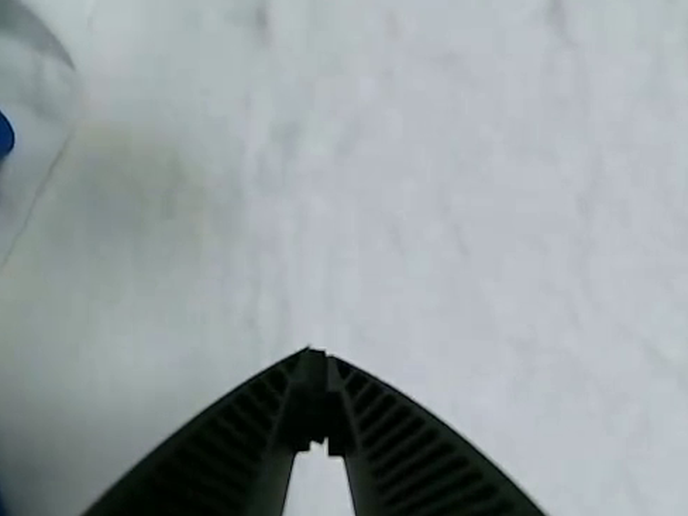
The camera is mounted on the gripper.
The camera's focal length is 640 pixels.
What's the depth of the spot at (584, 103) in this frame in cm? About 17 centimeters.
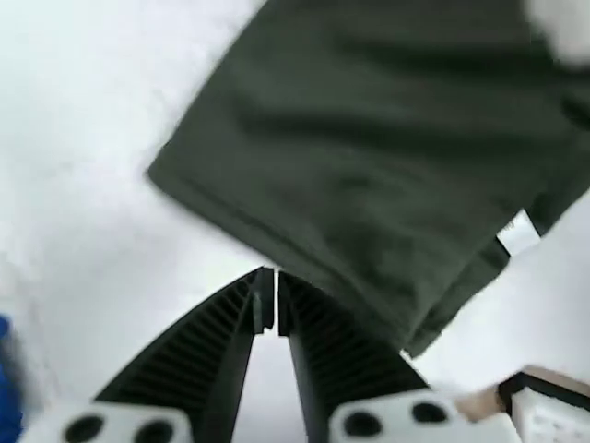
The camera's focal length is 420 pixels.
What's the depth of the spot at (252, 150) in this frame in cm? About 21 centimeters.
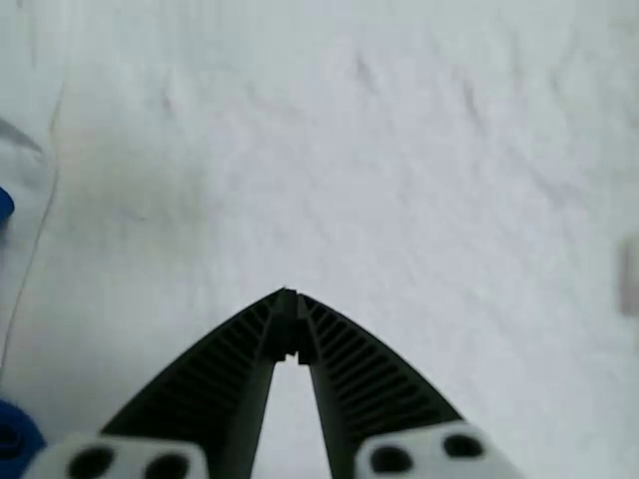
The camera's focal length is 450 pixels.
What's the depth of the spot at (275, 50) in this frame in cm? About 17 centimeters.
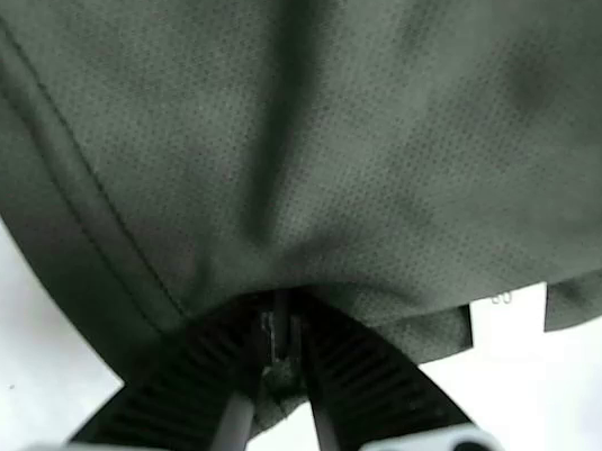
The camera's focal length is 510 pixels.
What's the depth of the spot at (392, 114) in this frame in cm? About 11 centimeters.
